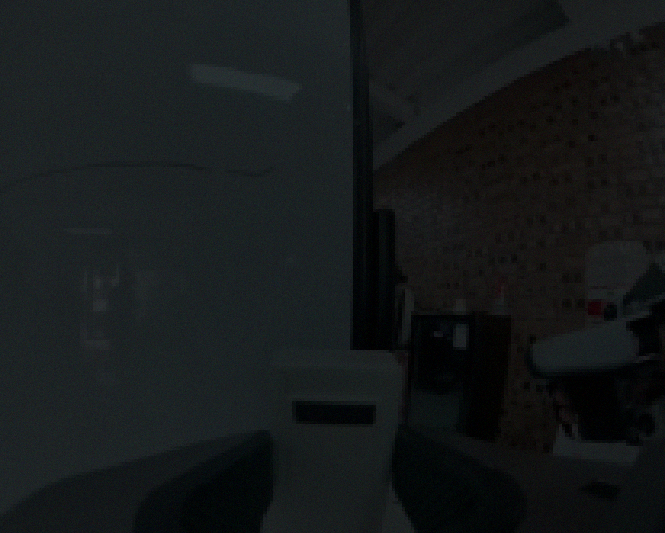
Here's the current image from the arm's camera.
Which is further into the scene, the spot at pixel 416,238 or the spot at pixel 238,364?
The spot at pixel 416,238.
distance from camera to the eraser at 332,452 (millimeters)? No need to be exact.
70 mm.
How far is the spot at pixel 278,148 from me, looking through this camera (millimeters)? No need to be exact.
181 mm.
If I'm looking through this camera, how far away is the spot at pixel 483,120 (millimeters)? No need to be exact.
1303 mm.
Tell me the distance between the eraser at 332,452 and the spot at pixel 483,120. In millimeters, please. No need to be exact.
1900 mm.
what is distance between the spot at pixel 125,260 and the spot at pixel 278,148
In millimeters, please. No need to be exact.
139 mm.
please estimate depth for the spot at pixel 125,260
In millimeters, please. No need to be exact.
121 mm.
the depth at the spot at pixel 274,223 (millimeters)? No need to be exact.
170 mm.
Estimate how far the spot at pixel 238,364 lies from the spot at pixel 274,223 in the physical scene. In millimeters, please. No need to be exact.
105 mm.
